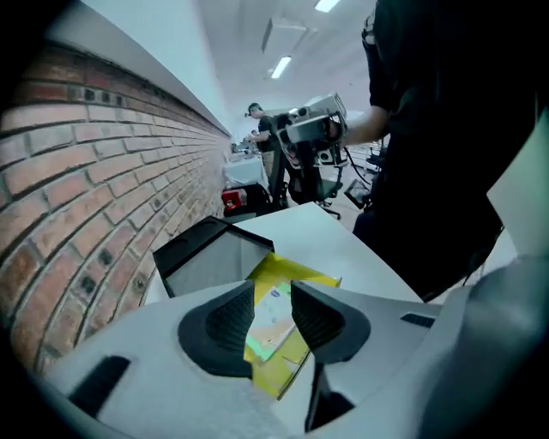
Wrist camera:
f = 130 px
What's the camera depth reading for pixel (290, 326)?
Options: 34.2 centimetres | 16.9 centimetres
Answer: 16.9 centimetres
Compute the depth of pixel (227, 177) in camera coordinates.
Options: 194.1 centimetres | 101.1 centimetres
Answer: 194.1 centimetres
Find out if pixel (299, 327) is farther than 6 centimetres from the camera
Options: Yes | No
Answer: Yes
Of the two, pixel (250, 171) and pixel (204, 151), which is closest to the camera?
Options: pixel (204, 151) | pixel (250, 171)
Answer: pixel (204, 151)
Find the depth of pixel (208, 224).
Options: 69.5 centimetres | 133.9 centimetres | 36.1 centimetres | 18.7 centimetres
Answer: 36.1 centimetres
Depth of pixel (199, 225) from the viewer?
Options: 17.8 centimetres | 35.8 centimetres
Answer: 35.8 centimetres
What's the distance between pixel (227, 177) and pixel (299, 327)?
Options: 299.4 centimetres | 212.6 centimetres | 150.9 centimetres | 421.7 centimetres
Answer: 212.6 centimetres
